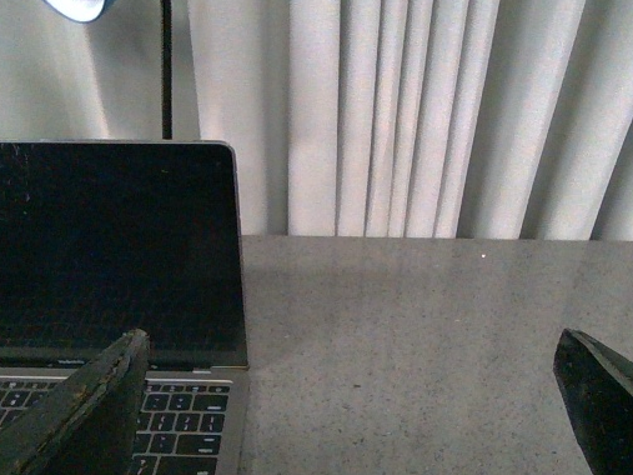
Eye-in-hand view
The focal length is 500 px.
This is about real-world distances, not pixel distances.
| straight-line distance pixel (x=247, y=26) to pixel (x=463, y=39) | 21.9 cm |
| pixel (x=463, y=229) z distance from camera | 66.6 cm |
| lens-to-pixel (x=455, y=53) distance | 50.2 cm |
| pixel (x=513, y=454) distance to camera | 37.1 cm |
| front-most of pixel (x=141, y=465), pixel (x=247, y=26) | pixel (x=141, y=465) |
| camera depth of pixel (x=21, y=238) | 34.2 cm |
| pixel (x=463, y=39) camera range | 50.1 cm |
